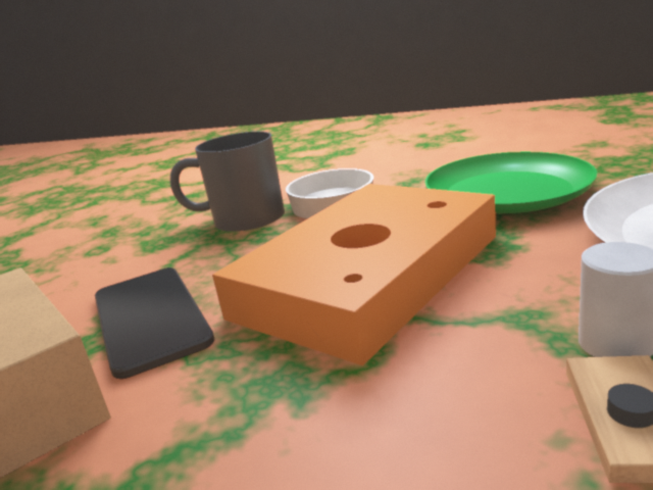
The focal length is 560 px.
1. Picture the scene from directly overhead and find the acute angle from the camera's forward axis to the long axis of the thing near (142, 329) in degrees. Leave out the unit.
22
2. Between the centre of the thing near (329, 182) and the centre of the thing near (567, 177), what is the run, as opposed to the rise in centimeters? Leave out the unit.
18
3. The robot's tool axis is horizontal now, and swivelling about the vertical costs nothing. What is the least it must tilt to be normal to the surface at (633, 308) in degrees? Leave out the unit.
0
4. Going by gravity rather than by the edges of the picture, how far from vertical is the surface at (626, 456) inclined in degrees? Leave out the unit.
90
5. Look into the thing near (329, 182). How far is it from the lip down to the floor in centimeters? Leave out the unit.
2
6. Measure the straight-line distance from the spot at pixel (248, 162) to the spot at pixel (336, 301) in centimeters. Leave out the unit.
25
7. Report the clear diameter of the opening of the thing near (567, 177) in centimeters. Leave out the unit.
15
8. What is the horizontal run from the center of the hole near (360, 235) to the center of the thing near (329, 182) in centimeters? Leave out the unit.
19
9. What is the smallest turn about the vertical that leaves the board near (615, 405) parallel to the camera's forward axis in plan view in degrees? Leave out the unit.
12
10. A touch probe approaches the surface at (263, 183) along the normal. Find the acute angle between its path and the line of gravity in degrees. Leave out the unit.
89
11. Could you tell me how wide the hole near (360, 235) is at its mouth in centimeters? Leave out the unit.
5
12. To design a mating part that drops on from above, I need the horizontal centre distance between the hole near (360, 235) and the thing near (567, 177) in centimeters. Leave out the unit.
20
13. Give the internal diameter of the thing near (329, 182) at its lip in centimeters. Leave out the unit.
9
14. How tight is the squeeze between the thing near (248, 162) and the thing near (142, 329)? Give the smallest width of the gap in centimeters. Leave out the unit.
10
